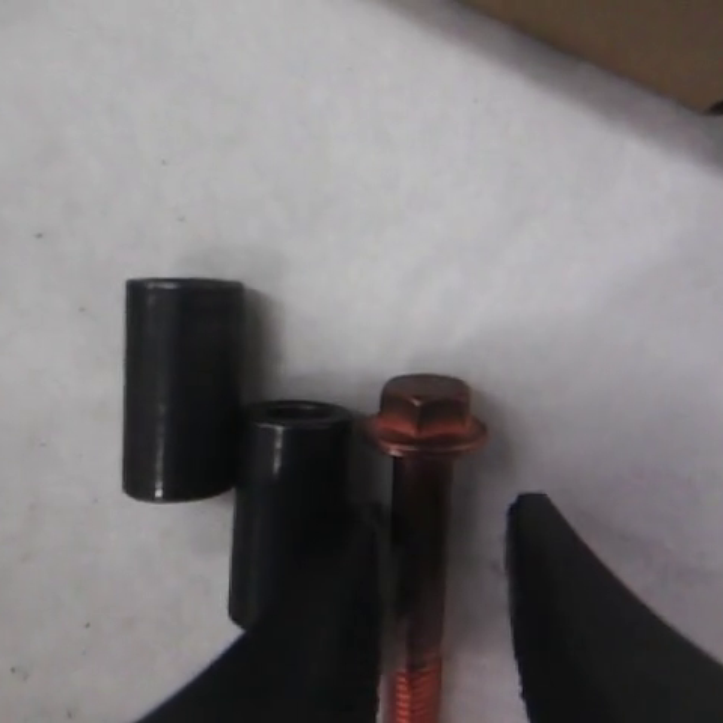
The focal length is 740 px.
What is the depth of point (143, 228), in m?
0.126
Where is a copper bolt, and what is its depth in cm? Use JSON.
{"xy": [424, 425], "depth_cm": 11.2}
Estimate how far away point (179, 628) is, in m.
0.135
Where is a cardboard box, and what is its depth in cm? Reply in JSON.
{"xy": [719, 56], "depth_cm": 10.0}
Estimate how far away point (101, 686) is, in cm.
13.6
